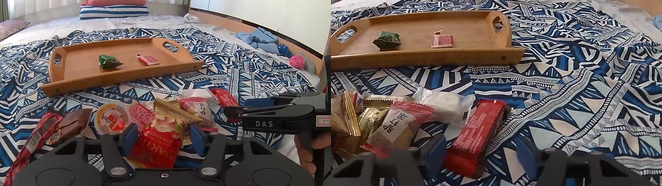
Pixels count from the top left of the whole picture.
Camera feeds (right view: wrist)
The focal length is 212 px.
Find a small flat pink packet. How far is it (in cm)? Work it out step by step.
Pixel: (442, 41)
Edges: (432, 40), (452, 40)
Apparent size = 452 - 432 = 20 px
True size ≈ 3.6 cm
Distance = focal length × true size / apparent size = 212 × 3.6 / 20 = 38.2 cm
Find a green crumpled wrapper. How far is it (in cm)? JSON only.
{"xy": [386, 40], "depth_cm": 33.4}
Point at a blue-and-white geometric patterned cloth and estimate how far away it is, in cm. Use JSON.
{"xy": [583, 83], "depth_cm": 26.1}
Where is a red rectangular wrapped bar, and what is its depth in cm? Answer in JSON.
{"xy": [477, 137], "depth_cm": 16.9}
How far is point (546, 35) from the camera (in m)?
0.427
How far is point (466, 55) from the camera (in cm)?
30.5
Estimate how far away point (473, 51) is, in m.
0.302
